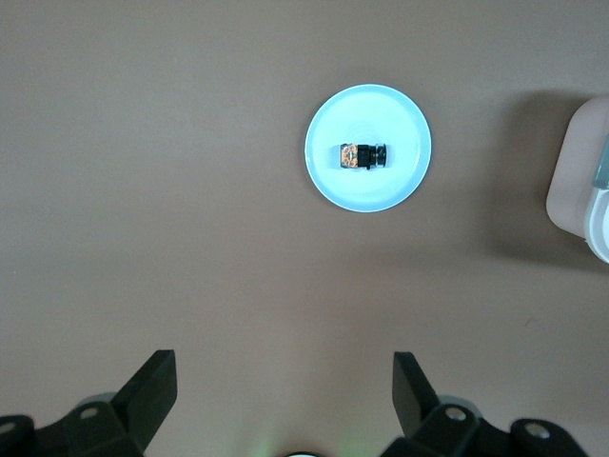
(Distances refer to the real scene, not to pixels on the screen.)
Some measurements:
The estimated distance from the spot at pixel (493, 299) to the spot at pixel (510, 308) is 0.03 meters.
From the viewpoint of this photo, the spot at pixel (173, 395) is 0.15 meters away.
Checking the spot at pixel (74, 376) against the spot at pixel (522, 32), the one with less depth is the spot at pixel (522, 32).
